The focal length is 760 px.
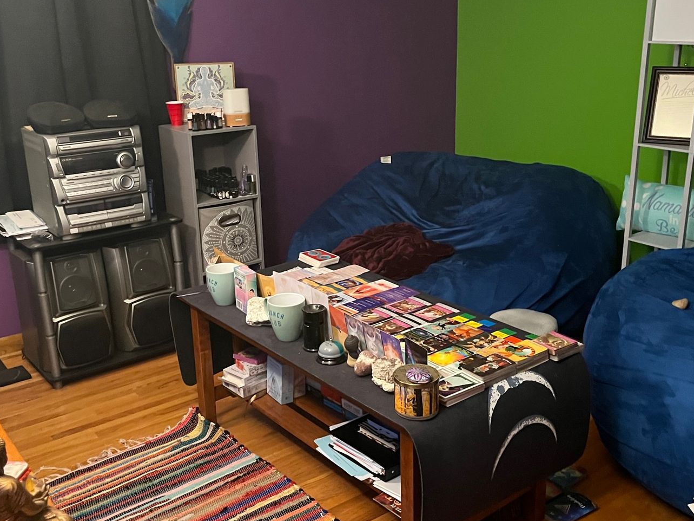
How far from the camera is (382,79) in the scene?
4.43 meters

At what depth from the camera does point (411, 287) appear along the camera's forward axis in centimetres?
301

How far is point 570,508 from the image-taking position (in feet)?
7.39

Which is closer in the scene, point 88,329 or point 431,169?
point 88,329

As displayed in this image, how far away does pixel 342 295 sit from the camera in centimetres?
235

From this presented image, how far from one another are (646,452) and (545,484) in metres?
0.31

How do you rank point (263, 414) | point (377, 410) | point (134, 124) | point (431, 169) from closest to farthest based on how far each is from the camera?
1. point (377, 410)
2. point (263, 414)
3. point (134, 124)
4. point (431, 169)

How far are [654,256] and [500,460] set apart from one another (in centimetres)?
134

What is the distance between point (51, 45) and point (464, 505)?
261cm

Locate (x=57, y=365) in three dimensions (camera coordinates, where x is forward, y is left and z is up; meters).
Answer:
(3.13, 1.18, -0.43)

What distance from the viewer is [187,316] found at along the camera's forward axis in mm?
2726

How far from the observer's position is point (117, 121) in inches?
126

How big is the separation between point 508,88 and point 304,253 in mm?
2141

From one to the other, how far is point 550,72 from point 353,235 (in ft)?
4.96

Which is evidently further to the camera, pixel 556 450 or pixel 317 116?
pixel 317 116

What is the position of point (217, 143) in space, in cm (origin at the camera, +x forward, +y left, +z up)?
(378, 65, 58)

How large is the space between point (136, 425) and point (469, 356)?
143 centimetres

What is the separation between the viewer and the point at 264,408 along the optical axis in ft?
8.62

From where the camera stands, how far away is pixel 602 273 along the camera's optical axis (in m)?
3.39

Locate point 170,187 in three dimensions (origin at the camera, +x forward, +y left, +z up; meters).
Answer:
(3.59, 0.84, 0.35)

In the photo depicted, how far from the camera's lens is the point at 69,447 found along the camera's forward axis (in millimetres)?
2709

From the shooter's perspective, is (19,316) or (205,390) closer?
(205,390)

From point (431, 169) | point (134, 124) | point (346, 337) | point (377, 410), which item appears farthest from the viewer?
point (431, 169)
